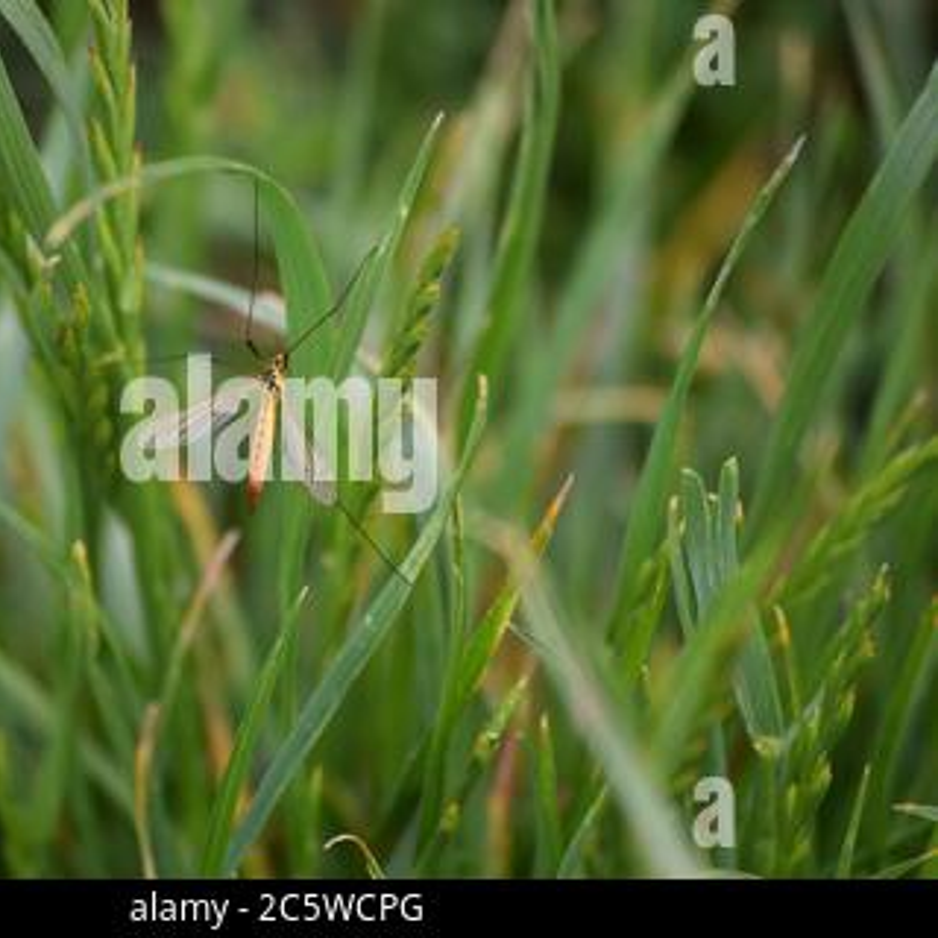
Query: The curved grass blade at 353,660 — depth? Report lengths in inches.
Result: 10.6 in.
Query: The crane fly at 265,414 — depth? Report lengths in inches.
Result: 11.2 in.
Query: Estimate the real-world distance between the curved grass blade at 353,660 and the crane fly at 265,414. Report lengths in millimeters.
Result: 31 mm.
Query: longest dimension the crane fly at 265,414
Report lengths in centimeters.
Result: 4.5 cm.
